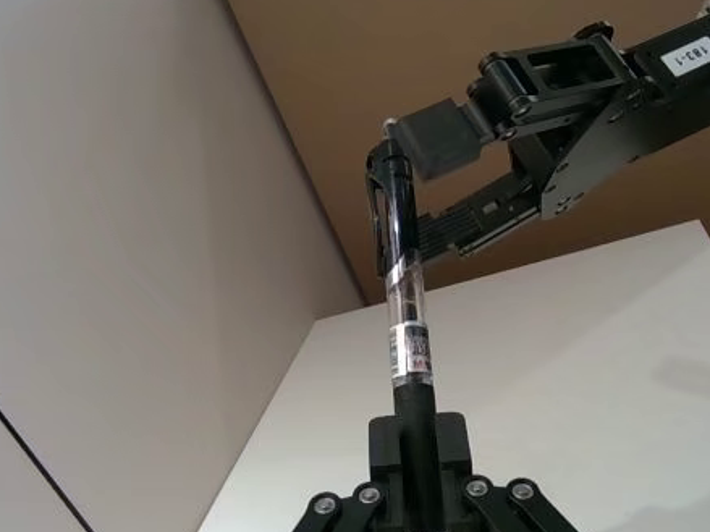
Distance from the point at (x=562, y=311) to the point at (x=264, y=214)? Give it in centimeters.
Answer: 37.7cm.
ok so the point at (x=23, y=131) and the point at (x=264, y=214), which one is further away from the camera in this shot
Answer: The point at (x=264, y=214).
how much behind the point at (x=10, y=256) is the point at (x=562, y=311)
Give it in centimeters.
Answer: 16.5cm.
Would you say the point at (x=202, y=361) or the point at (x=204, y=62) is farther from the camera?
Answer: The point at (x=204, y=62).
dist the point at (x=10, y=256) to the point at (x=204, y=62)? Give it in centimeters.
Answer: 37.3cm.
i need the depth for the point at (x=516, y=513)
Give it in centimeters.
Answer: 15.2cm.
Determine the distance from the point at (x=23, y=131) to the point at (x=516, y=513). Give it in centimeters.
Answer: 49.7cm.
